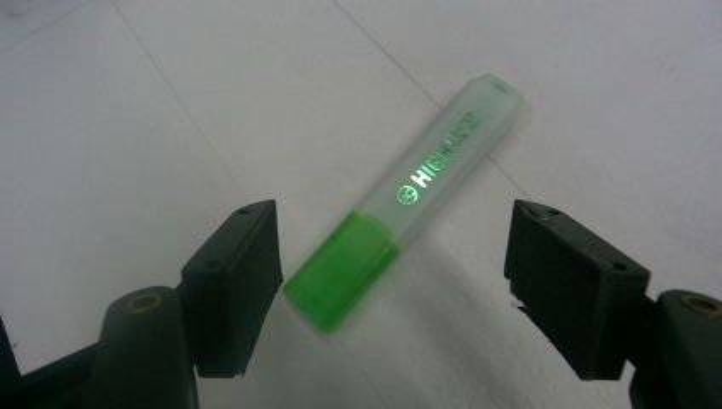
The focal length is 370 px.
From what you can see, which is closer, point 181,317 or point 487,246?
point 181,317

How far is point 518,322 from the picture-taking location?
5.31 inches

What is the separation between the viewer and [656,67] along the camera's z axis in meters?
0.163

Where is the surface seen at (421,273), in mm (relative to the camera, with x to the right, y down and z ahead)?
(24, 27, 143)

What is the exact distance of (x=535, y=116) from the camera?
0.160m

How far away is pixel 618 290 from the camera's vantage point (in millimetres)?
66

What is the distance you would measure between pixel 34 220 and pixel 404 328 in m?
0.167

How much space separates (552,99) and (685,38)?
0.069 m

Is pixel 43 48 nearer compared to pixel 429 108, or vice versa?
pixel 429 108

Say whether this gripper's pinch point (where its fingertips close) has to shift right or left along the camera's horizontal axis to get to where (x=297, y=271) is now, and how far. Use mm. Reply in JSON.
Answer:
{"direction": "left", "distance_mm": 32}

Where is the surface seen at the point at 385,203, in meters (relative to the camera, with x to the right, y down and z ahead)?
(0.009, 0.000, 0.137)

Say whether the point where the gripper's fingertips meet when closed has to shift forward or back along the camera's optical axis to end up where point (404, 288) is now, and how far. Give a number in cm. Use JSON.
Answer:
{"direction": "forward", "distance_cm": 2.9}

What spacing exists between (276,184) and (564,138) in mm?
124

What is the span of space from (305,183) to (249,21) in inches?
3.80

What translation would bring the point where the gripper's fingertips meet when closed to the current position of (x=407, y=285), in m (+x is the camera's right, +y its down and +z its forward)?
(0.009, 0.025, 0.030)

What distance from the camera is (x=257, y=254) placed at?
0.275ft

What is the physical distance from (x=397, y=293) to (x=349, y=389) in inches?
1.50

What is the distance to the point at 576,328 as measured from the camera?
2.87 inches

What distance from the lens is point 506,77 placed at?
6.58 inches

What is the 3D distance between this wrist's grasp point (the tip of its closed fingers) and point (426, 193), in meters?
0.033

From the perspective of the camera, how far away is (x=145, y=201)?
0.162 metres

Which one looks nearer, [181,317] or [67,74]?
[181,317]

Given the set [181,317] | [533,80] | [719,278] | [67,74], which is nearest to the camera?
[181,317]

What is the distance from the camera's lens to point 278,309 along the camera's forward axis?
143 millimetres

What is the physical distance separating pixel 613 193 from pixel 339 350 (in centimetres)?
12.4

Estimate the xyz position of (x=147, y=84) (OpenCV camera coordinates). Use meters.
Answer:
(-0.105, -0.059, 0.182)

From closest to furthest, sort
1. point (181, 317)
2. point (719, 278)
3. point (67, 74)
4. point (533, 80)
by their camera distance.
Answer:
point (181, 317) → point (719, 278) → point (533, 80) → point (67, 74)
